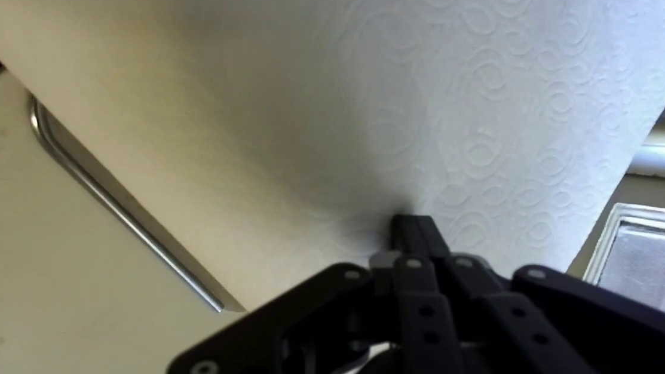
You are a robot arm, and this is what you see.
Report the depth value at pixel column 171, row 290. 9.9 inches
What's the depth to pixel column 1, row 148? 7.4 inches
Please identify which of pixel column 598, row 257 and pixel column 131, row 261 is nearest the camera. pixel column 131, row 261
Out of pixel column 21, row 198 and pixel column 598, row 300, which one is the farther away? pixel column 21, row 198
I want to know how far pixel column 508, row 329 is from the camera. 3.6 inches
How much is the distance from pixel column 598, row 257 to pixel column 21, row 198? 18.7 inches
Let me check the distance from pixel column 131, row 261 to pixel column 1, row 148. 3.2 inches
